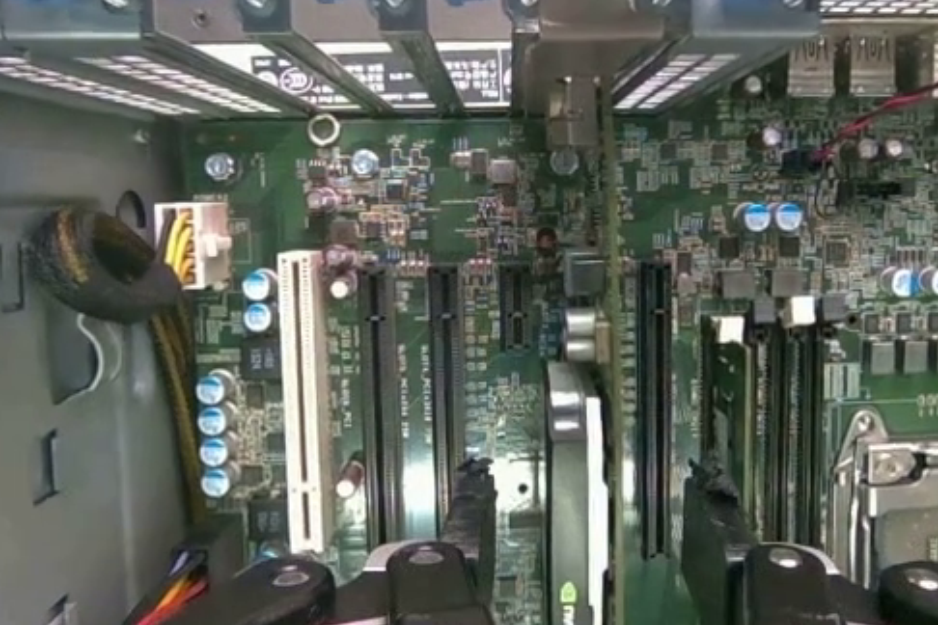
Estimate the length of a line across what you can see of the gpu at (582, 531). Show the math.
Physical size ~ 1.2 cm
Opposite edges: (549, 531), (606, 531)
Size in the image = 606 - 549 = 57 px
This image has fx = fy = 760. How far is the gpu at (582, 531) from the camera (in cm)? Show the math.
Depth = focal length * physical size / size in the image = 760 * 1.2 / 57 = 16.0 cm
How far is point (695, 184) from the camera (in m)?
0.228
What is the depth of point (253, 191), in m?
0.220
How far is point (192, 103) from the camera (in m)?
0.185
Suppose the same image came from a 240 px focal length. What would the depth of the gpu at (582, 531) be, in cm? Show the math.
Depth = focal length * physical size / size in the image = 240 * 1.2 / 57 = 5.1 cm
